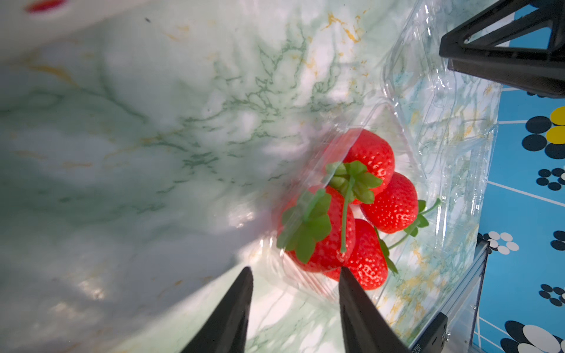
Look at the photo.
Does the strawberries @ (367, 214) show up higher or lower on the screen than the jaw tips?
The strawberries @ (367, 214) is higher in the picture.
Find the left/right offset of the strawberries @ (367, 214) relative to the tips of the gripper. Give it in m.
Looks like 0.050 m to the right.
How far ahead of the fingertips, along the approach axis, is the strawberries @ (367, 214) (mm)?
Roughly 40 mm.
